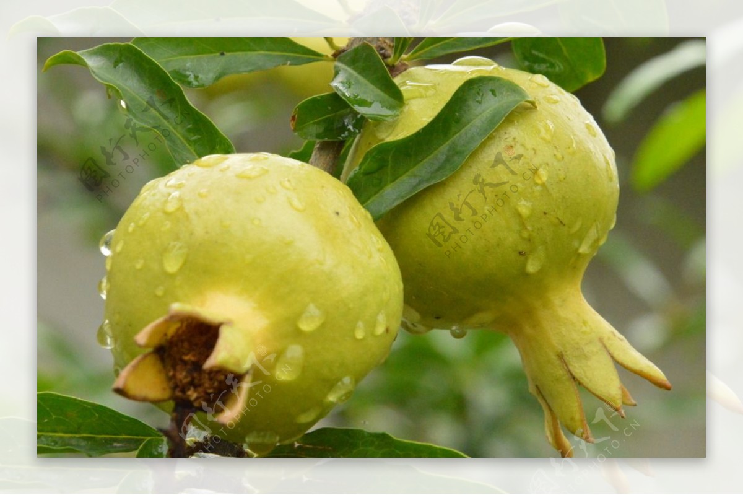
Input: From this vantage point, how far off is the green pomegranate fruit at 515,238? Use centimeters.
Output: 28 cm.
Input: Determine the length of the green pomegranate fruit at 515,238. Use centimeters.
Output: 9 cm.
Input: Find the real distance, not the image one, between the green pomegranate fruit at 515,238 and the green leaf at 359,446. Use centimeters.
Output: 8 cm.
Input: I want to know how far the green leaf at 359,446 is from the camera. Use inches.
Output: 13 in.
